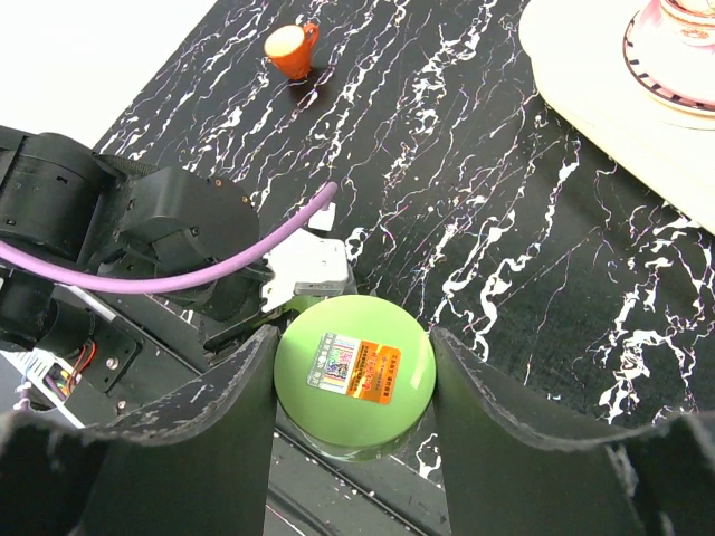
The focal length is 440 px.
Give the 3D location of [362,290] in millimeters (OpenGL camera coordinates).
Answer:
(1, -20, -491)

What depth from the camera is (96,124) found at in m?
0.761

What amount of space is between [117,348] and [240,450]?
53.2cm

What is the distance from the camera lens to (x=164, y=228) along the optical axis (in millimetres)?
254

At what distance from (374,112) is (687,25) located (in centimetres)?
35.4

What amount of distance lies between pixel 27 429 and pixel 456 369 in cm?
8.9

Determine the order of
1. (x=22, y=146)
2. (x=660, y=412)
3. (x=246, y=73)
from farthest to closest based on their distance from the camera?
(x=246, y=73)
(x=660, y=412)
(x=22, y=146)

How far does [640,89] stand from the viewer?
0.480m

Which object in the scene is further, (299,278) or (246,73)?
(246,73)

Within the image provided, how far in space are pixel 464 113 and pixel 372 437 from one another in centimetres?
51.7

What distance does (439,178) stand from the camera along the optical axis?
524mm

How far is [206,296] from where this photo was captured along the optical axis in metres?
0.337

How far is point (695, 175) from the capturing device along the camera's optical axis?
421mm

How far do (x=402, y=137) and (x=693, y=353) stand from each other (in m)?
0.389

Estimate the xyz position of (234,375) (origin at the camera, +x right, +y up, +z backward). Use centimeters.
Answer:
(-3.0, -2.4, -10.3)

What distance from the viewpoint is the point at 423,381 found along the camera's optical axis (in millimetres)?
128

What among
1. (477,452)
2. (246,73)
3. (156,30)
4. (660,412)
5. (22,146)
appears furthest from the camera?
(156,30)

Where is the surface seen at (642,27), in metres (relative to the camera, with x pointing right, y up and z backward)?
(0.315, 0.275, -0.485)

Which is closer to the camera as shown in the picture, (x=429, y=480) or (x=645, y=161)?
(x=429, y=480)

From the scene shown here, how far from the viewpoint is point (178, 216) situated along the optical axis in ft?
0.806

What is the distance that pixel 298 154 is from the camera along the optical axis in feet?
1.977

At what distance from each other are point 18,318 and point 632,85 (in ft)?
2.340

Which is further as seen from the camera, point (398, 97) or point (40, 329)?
point (398, 97)
